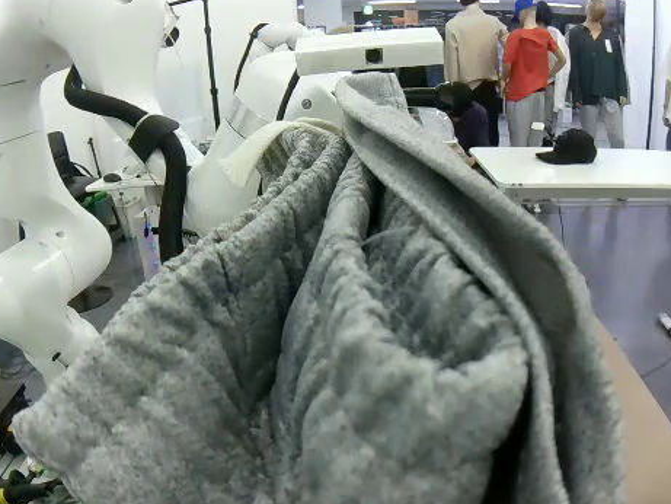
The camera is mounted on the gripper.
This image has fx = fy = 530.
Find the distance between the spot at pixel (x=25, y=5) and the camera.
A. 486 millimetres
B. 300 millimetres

A

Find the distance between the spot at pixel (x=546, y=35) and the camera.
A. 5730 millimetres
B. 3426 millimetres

B

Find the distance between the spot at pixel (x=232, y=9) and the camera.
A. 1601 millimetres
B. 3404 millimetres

B

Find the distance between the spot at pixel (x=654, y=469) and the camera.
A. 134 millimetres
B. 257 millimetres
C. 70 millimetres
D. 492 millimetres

D

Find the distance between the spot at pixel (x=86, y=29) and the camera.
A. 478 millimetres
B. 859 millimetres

A

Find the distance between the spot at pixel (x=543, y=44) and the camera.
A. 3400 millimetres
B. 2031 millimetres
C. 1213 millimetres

A

